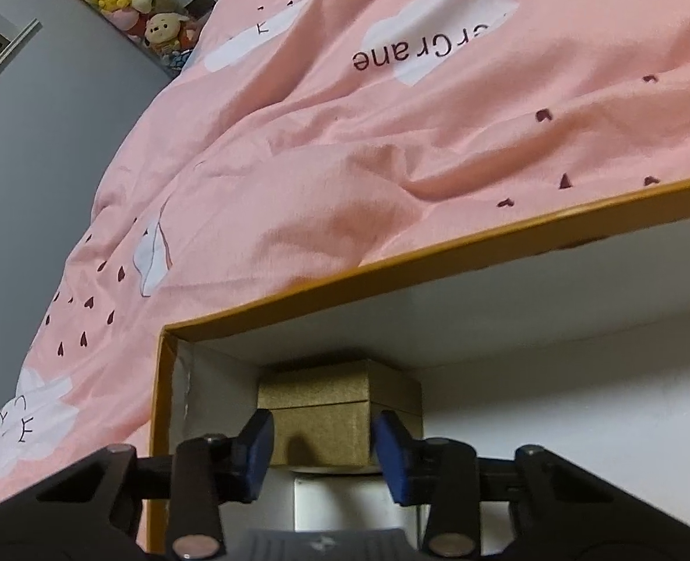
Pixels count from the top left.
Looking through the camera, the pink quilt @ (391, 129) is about 28.4 cm away.
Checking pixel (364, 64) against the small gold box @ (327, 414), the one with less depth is the small gold box @ (327, 414).
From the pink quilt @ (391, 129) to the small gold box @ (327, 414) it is 19.8 cm.
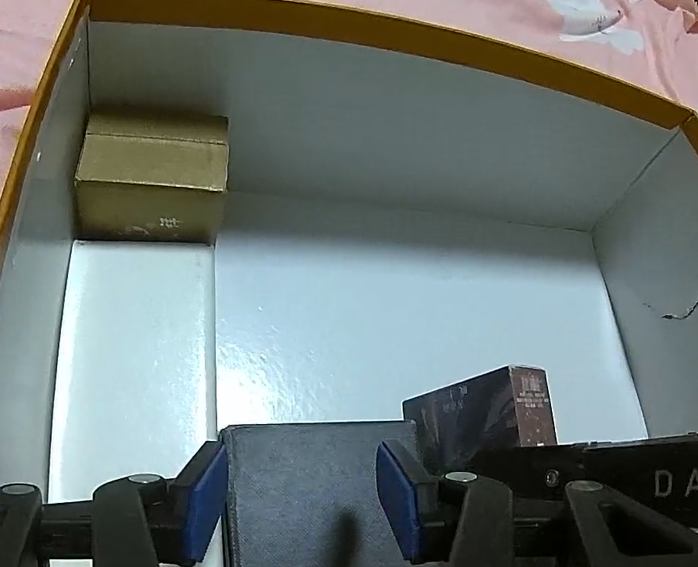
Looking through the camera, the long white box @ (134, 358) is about 19.9 cm away.
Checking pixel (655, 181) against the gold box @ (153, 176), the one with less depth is the gold box @ (153, 176).
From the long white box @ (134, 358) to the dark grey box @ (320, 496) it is 8.4 cm.
